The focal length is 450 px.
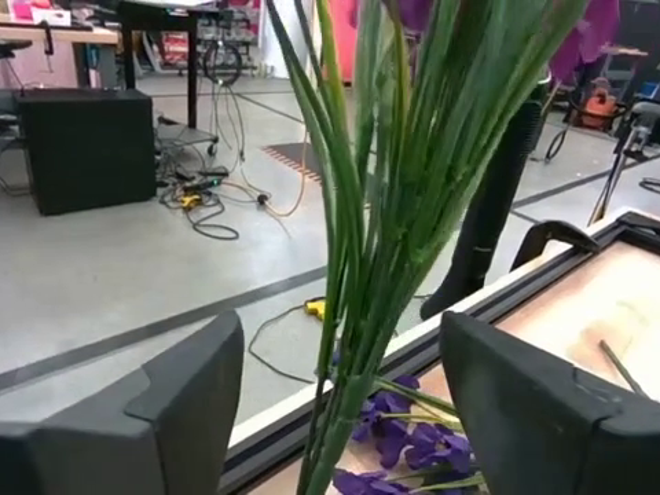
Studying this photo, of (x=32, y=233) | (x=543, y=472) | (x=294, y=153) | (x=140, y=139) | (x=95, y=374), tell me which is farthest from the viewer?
(x=294, y=153)

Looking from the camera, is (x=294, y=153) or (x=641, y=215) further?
(x=294, y=153)

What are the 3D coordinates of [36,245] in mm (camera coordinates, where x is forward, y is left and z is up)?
(1914, 1322, 10)

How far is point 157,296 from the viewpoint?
1.741m

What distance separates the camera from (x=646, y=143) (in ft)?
3.056

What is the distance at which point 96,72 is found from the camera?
2.355m

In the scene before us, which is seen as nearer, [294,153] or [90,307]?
[90,307]

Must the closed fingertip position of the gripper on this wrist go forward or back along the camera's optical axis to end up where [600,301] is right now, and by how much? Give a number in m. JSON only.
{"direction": "forward", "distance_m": 0.386}

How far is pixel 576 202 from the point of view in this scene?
3338 mm

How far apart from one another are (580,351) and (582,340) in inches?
0.77

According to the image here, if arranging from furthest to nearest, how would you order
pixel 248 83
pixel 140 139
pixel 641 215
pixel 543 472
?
pixel 248 83 → pixel 140 139 → pixel 641 215 → pixel 543 472

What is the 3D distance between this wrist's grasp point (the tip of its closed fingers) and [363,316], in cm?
0.7

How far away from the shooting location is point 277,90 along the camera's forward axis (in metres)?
5.159

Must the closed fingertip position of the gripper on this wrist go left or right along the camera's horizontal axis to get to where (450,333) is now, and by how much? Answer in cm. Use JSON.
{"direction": "right", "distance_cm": 2.4}

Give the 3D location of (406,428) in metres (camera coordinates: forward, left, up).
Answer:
(0.275, -0.046, -0.111)

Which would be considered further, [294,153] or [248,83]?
[248,83]

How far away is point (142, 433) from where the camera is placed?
0.053 metres

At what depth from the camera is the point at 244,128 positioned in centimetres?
385.0

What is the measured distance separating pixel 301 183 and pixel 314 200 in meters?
0.248

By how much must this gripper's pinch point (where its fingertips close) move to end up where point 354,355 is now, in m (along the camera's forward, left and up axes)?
(0.009, -0.003, -0.008)

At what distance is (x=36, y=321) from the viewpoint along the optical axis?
1514mm

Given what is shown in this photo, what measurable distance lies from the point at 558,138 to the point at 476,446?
16.774 ft

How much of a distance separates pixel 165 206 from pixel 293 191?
799 mm

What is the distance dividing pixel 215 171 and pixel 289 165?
22.43 inches

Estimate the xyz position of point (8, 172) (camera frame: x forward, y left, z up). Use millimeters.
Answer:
(2487, 1886, 441)

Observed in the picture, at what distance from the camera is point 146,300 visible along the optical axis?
1705 millimetres
